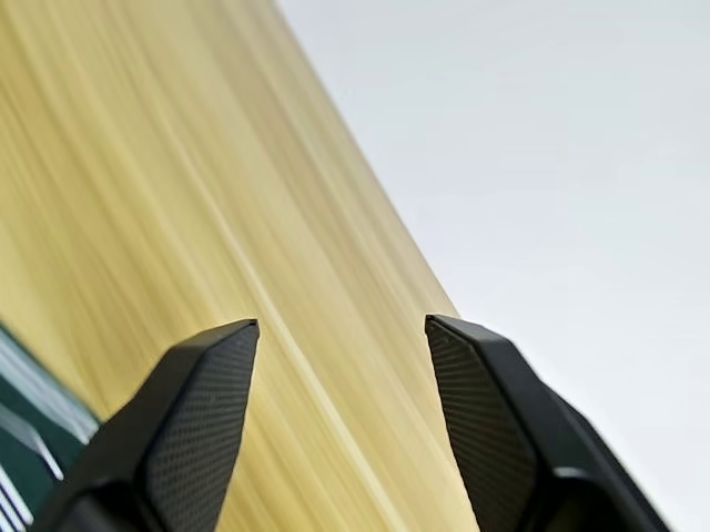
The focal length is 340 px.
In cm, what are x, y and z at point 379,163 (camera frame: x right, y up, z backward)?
(4.2, 19.4, -53.4)

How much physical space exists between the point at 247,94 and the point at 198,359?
404mm

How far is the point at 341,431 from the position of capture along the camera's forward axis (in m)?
0.27

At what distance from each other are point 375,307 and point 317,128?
0.922ft

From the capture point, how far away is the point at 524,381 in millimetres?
63

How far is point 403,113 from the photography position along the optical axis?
500mm

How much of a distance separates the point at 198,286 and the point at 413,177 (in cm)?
38.8

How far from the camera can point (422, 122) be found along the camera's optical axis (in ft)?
1.62

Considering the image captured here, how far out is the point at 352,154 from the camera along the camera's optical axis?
515 millimetres

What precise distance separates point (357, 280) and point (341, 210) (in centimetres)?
11.1

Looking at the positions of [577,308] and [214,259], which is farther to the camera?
[577,308]

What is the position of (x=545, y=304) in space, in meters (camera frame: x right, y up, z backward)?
(0.271, -0.026, -0.478)

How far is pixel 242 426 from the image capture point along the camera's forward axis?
9.0cm

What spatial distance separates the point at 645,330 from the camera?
42.9 cm

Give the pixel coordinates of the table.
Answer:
(166, 166)

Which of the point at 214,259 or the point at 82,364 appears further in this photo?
the point at 214,259

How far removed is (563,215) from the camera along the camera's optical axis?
44.3 cm
